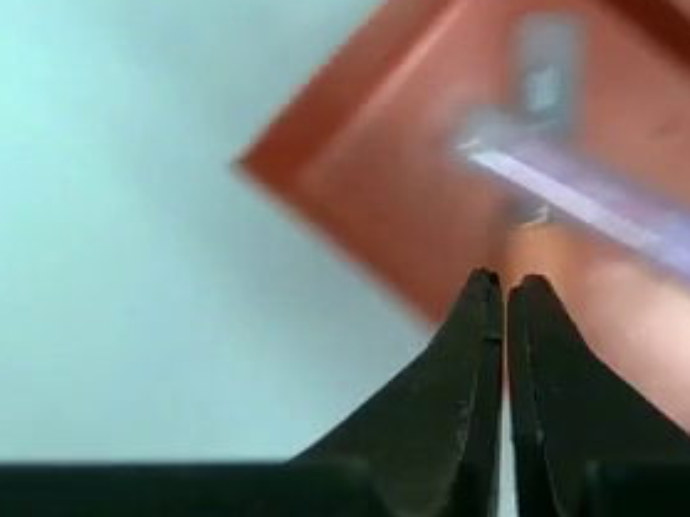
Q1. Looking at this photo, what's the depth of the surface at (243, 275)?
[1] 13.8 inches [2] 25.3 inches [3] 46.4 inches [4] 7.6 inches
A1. 1

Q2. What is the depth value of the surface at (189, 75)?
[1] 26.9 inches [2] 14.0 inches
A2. 2

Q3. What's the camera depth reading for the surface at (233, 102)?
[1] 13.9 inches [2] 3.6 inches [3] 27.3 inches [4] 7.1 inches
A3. 1

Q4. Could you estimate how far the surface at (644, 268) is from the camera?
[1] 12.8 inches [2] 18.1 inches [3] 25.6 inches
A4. 1

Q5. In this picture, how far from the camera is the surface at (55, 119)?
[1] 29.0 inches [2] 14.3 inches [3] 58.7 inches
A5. 2

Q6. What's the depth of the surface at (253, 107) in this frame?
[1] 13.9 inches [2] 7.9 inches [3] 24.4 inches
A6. 1

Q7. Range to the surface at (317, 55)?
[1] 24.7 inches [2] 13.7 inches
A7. 2

